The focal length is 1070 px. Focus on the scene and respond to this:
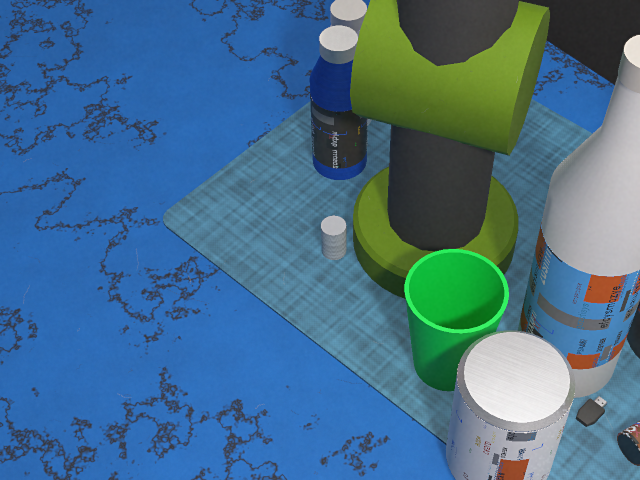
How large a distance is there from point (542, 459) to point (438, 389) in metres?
0.119

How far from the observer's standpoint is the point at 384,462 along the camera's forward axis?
2.505ft

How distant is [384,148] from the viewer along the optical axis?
37.42 inches

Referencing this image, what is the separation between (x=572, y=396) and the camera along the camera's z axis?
669mm

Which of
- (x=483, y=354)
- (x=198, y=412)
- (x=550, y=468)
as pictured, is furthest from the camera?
(x=198, y=412)

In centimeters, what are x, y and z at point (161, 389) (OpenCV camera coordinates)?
(-11.9, 11.2, 80.5)

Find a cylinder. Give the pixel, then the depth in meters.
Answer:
(333, 237), 0.851 meters

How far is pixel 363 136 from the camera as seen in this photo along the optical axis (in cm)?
90.1

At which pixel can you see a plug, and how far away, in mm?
(591,411), 776 mm

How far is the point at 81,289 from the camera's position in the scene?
0.864 meters

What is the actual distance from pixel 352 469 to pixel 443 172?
0.220 meters

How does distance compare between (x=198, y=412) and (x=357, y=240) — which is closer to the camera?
(x=198, y=412)

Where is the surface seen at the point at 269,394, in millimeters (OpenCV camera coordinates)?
(-38, 115, 800)

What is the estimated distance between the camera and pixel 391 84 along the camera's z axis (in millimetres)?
700

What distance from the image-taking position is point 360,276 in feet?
2.832

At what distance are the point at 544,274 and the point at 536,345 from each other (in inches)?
1.96

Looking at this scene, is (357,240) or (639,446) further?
(357,240)

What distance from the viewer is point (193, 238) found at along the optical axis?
2.924 feet

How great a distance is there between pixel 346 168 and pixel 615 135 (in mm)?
337
